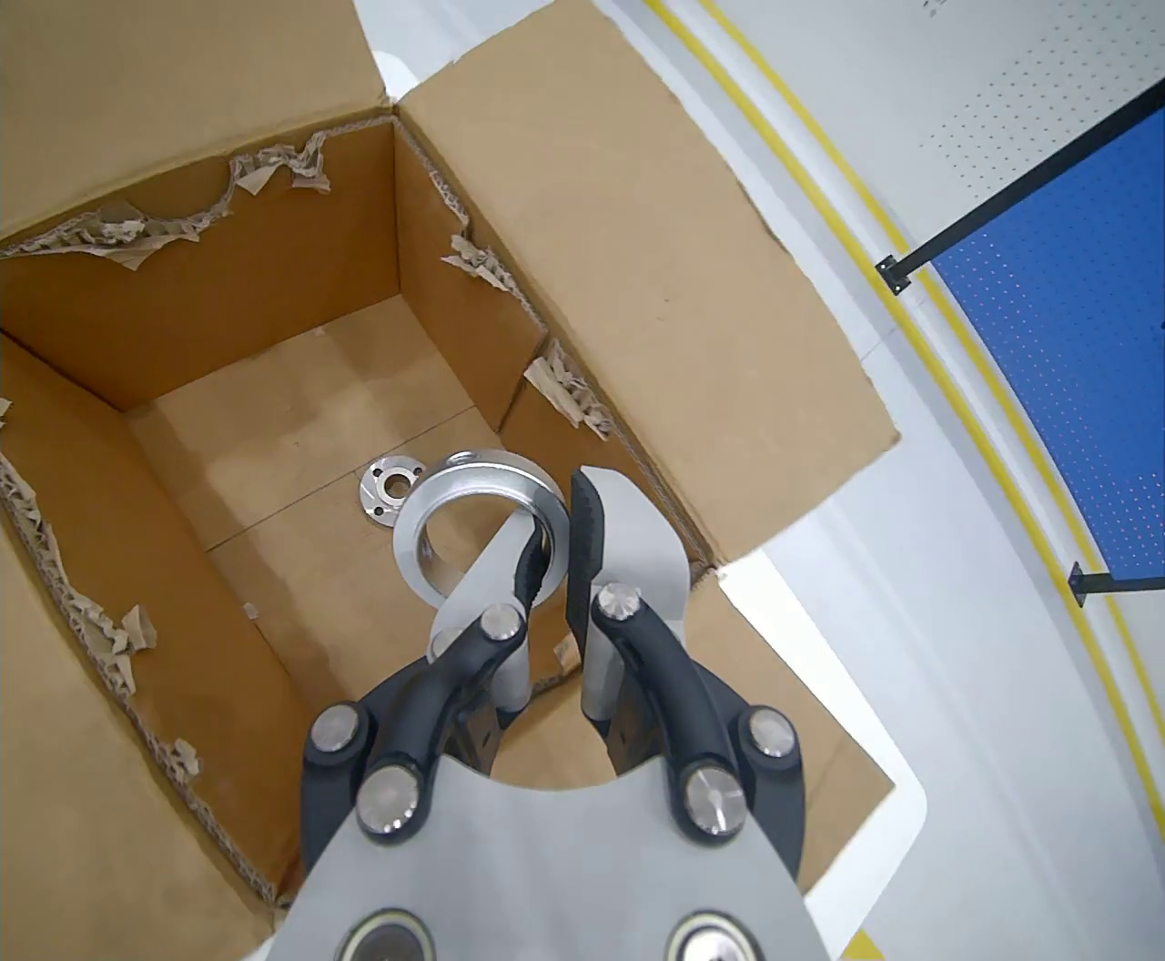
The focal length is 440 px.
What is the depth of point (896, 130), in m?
1.36
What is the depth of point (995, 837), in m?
1.21
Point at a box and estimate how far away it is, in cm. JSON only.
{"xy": [265, 275], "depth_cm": 26.7}
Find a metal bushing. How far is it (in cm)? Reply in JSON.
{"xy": [503, 475], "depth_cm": 12.0}
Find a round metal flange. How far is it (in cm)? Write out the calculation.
Location: (390, 475)
Edge pixels: (369, 517), (403, 455)
Size in pixels = sqrt((403 - 369)^2 + (517 - 455)^2) = 71 px
Actual size ≈ 5.2 cm
Distance from the camera = focal length * actual size / size in pixels = 440 * 5.2 / 71 = 32.2 cm
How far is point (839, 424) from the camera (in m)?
0.23
